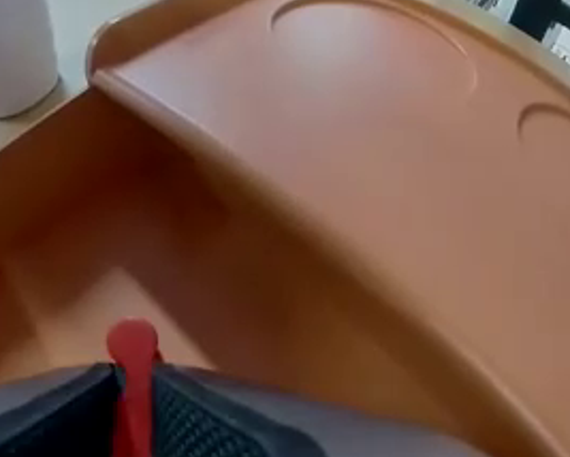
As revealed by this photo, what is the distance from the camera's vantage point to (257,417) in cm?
7.6

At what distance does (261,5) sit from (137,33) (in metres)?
0.06

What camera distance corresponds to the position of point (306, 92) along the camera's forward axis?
4.17 inches

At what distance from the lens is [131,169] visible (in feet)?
0.48

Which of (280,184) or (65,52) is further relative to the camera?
(65,52)

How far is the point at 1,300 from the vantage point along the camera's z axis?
107mm

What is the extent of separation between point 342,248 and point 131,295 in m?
0.09

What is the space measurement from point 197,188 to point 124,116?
52 millimetres

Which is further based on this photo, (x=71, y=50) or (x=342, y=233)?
(x=71, y=50)

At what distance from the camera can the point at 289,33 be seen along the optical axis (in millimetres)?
124

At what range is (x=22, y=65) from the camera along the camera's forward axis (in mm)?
144

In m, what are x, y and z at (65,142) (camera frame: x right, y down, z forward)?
(-0.086, -0.036, 0.106)

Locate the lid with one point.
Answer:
(447, 184)

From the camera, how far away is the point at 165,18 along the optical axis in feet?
0.35

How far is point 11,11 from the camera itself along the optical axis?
0.11 m

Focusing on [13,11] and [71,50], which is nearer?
[13,11]

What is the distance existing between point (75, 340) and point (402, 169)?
13.5 cm

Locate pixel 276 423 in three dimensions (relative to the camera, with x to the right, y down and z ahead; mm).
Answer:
(1, 46, 74)
